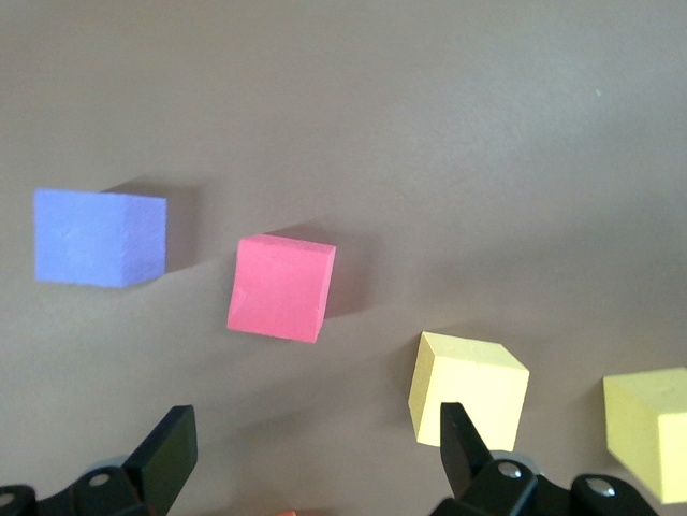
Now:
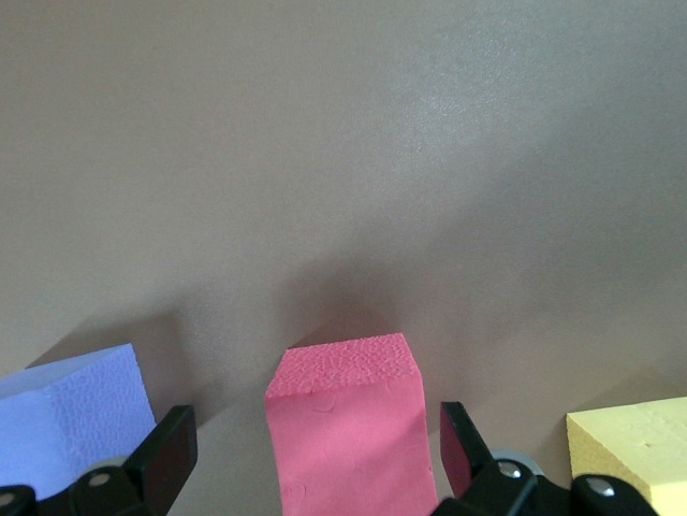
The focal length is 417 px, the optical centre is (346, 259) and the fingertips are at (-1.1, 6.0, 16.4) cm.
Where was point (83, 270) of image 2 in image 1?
[151, 142]
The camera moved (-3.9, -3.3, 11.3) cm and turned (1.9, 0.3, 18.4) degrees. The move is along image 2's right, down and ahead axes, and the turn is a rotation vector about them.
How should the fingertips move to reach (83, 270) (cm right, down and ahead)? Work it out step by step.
Match in image 1: (151, 142)
Lens distortion: small
Without the rotation = (151, 142) rotated by (-1.9, -0.3, -18.4) degrees = (125, 224)
Shift in y = 224 - 270 = -46 px
Pixels from centre = 224 - 259 = -35 px
Depth = (focal length × move down - pixels from centre × move ahead) / shift = (417 × (-3.3) - (-35) × 11.3) / (-46) = (-1376.1 - (-395.5)) / (-46) = -980.6 / (-46) = 21.3 cm
Right of the camera ≈ -13.6 cm
Down from the camera ≈ 0.6 cm
Offset = (right, down, depth) - fingertips = (-13.6, 0.6, 21.3) - (-1.1, 6.0, 16.4) = (-12.5, -5.4, 4.9) cm
Would closing now pinch that exact spot? no
